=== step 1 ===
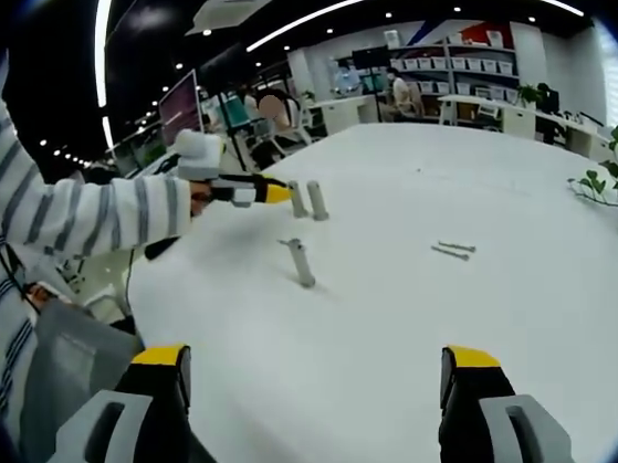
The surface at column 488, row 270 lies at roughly 21.4 centimeters from the camera.
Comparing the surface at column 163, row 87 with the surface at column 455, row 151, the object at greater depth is the surface at column 163, row 87.
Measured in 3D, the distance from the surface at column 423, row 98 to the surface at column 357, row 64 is 177.8 centimeters.
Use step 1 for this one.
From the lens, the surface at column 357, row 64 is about 301.9 centimeters away.
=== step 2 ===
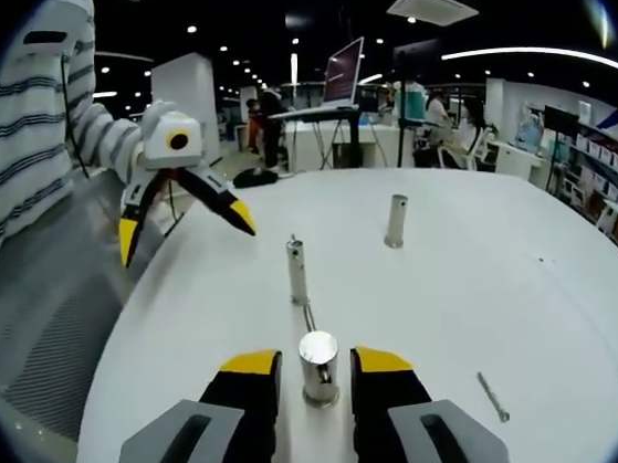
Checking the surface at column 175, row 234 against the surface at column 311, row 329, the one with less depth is the surface at column 311, row 329.
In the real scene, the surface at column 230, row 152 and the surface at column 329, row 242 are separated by 530.0 centimeters, point to point.
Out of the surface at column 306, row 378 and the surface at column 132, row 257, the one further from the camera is the surface at column 132, row 257.
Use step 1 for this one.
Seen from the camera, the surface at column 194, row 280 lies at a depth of 34.0 centimeters.
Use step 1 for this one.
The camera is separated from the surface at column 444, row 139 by 64.7 centimeters.
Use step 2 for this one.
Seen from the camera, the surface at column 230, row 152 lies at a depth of 494.3 centimeters.
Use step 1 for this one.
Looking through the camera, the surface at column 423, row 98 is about 387.5 centimeters away.
